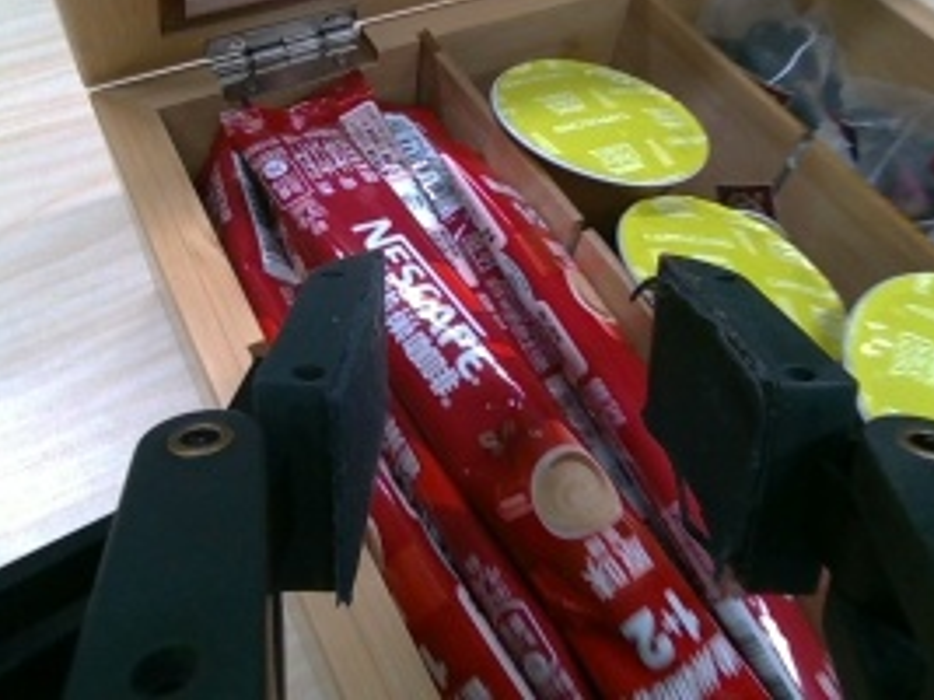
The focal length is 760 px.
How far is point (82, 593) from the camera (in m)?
0.065
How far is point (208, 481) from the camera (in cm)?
6.2
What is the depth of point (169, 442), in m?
0.067
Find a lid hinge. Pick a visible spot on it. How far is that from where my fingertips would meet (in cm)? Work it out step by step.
Where the fingertips would meet: at (523, 330), depth ~ 11.4 cm
Lid hinge: at (295, 50), depth ~ 17.9 cm
Ahead = object depth - fingertip depth = 17.9 - 11.4 = 6.5 cm
Right of the fingertips ~ -4.8 cm
Down from the fingertips ~ -6.2 cm
Total distance = sqrt(ahead**2 + right**2 + down**2) = sqrt(6.5**2 + (-4.8)**2 + (-6.2)**2) = 10.2 cm
